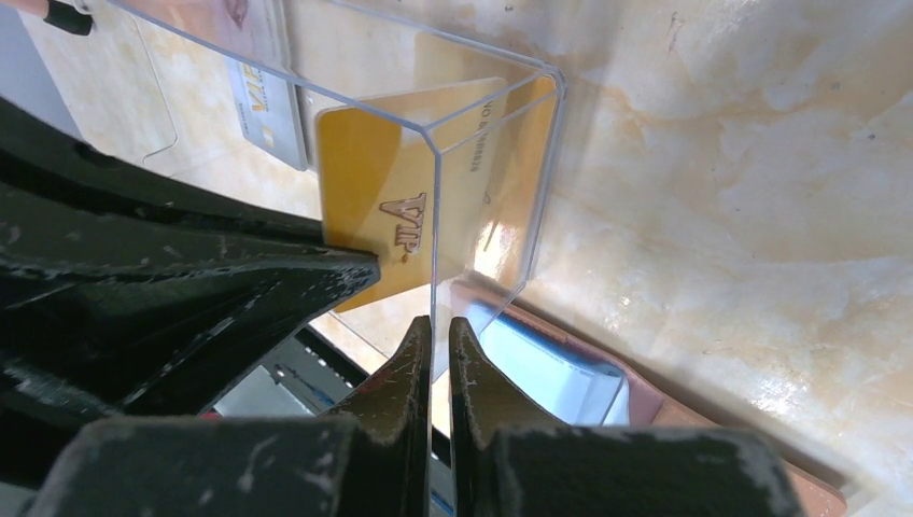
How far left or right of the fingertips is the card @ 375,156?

left 1.9 cm

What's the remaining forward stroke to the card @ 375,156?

2.5 cm

